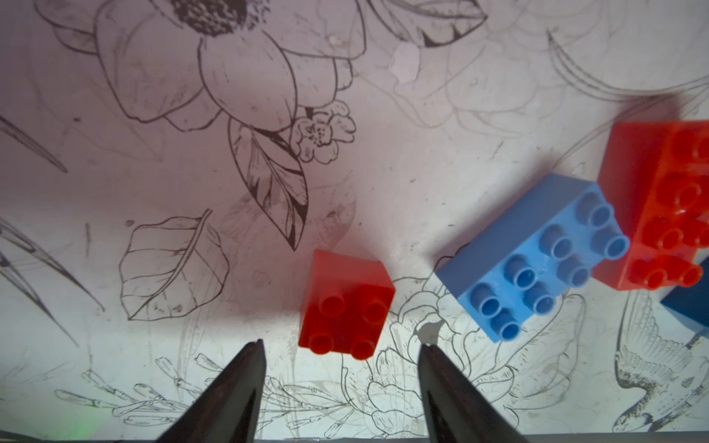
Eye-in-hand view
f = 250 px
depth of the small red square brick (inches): 4
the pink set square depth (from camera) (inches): No pink set square in this image.
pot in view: False.
